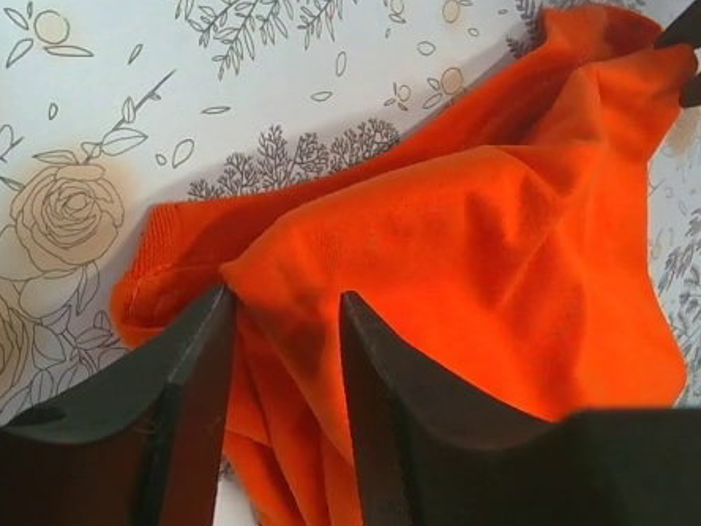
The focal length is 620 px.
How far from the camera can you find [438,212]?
177mm

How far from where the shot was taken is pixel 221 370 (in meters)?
0.093

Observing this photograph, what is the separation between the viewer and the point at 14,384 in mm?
145

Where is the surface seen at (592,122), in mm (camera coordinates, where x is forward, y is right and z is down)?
(214, 81, -47)

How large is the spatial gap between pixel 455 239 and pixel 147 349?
10.7cm

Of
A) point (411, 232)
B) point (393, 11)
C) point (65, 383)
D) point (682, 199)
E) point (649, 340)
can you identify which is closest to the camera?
point (65, 383)

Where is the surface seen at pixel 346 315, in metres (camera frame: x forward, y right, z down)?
(0.129, -0.001, 0.011)

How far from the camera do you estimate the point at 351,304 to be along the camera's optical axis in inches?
5.24

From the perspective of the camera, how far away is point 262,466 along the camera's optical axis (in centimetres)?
18.5

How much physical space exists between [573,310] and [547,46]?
0.098 metres

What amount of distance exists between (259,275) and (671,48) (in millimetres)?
189

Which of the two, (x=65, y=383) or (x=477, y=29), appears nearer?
(x=65, y=383)

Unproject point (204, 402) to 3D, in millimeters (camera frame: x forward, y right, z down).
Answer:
(80, -19, 18)

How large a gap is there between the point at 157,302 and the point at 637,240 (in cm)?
20.6

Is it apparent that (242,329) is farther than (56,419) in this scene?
Yes

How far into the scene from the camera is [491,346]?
0.721 ft

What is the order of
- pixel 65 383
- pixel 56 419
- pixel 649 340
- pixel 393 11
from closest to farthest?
pixel 56 419 → pixel 65 383 → pixel 393 11 → pixel 649 340

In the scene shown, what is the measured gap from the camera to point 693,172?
378 mm

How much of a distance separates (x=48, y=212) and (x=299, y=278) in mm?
63

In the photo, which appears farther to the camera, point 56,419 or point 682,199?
point 682,199

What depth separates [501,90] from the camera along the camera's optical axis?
0.746 ft

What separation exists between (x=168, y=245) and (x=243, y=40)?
0.196 ft

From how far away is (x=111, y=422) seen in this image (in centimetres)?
7.0
